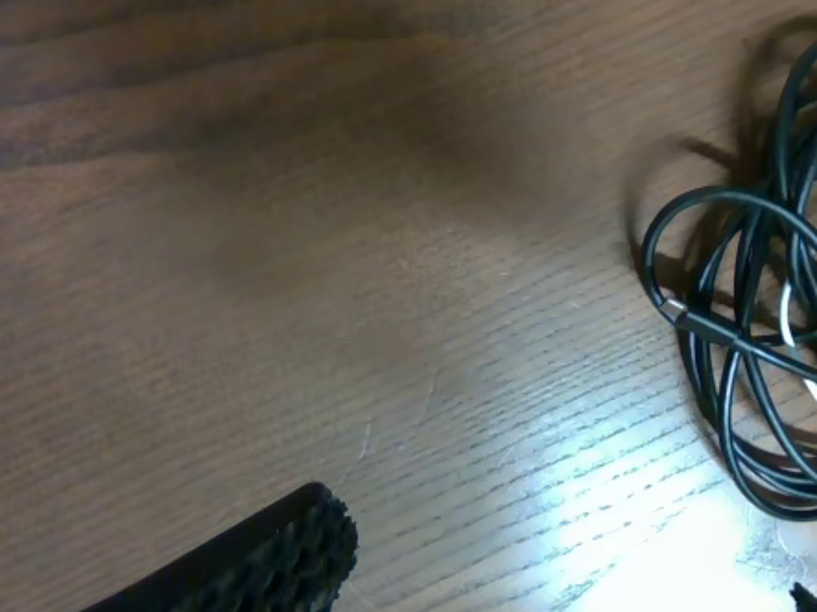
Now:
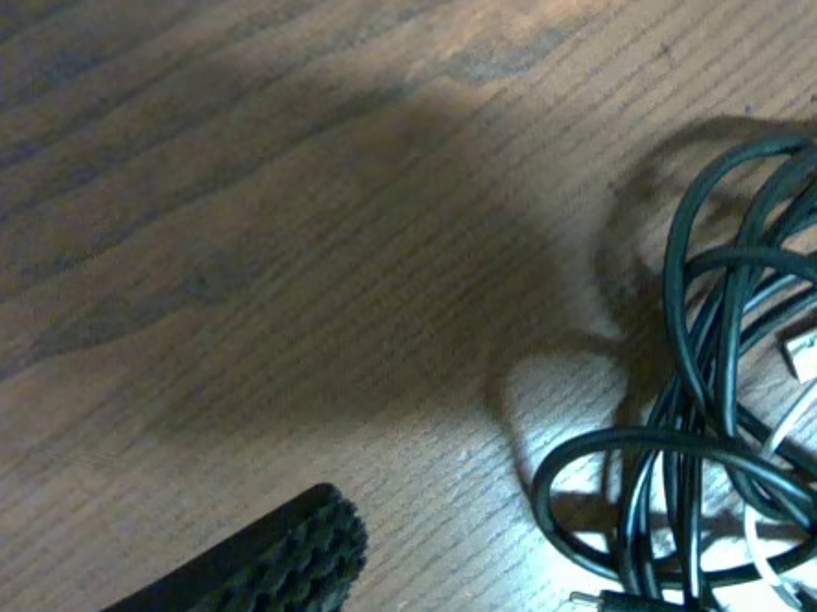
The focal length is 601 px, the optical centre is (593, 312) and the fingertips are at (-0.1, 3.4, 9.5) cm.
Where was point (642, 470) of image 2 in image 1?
[716, 248]
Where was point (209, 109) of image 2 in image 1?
out of view
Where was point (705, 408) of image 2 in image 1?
[786, 200]
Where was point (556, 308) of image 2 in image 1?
[685, 117]
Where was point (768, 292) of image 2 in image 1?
out of view
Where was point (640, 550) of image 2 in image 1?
[705, 303]
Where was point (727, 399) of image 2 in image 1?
[801, 198]
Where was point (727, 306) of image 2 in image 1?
out of view
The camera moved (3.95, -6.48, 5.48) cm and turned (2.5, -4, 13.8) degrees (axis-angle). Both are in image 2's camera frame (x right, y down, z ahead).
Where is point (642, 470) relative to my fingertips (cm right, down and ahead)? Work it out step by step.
In image 1: (716, 248)
Lens distortion: small
Without the rotation = (716, 248) rotated by (-2.5, 4, -13.8) degrees = (743, 241)
Parallax in y = 241 − 470 = -229 px
Pixels from centre = 241 − 312 = -71 px
Depth = (focal length × move down − pixels from centre × move ahead) ÷ parallax = (601 × (-6.48) − (-71) × 5.48) ÷ (-229) = (-3894.48 − (-389.08)) ÷ (-229) = -3505.4 ÷ (-229) = 15.3 cm
Right of the camera = (x − centre x) × depth ÷ focal length = (642 − 593) × 15.3 ÷ 601 = 1.2 cm
Down from the camera = (y − centre y) × depth ÷ focal length = (470 − 312) × 15.3 ÷ 601 = 4.0 cm
Offset = (right, down, depth) − fingertips = (1.2, 4.0, 15.3) − (-0.1, 3.4, 9.5) = (1.3, 0.6, 5.8) cm
Would the fingertips close on that exact spot? no
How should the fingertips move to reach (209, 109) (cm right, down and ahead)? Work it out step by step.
In image 1: out of view, so can't triangulate
Depth by eye ≈ 13.5 cm
Right of the camera ≈ -8.8 cm
Down from the camera ≈ -4.6 cm
Offset = (right, down, depth) − fingertips = (-8.8, -4.6, 13.5) − (-0.1, 3.4, 9.5) = (-8.7, -8.0, 4.0) cm
Would the fingertips close on that exact spot? no
